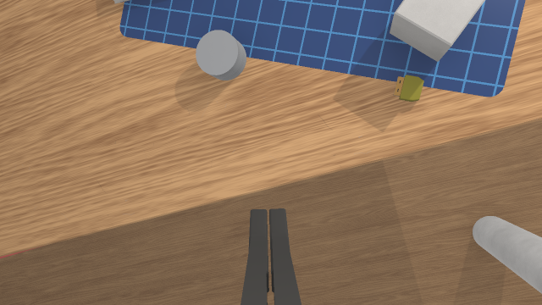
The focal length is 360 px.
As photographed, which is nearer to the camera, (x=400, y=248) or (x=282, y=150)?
(x=282, y=150)

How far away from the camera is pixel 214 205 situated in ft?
3.731

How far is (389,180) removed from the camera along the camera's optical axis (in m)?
1.008

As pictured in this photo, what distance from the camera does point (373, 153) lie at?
0.373 metres

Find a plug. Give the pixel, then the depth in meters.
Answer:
(409, 88), 0.355 meters

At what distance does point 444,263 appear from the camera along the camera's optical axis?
97.3 centimetres

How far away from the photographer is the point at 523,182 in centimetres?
92.7

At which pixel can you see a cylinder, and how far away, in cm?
[221, 55], 38.3 cm

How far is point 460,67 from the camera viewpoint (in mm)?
352

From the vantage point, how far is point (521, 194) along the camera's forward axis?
0.929 m

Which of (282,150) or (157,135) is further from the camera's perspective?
(157,135)

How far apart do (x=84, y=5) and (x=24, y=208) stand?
28.3cm

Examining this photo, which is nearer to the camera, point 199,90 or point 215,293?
point 199,90

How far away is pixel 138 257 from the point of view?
1204 millimetres

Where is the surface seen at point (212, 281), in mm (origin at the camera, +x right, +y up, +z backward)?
(-188, -413, -1139)

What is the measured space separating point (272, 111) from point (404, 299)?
840 mm

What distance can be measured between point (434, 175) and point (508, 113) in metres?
0.682

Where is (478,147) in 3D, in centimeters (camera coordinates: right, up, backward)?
(55.6, 1.2, -95.3)

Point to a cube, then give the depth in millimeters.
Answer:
[433, 24], 306 millimeters

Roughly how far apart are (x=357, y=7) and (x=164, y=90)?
0.240 meters
